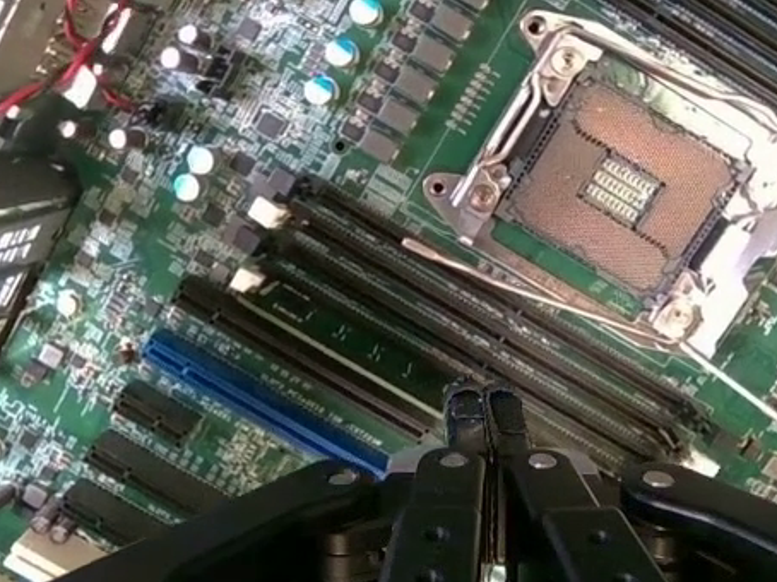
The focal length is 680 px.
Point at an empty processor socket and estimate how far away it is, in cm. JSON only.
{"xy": [622, 166], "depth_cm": 19.9}
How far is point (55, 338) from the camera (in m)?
0.215
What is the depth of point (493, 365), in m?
0.205
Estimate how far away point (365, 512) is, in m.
0.100
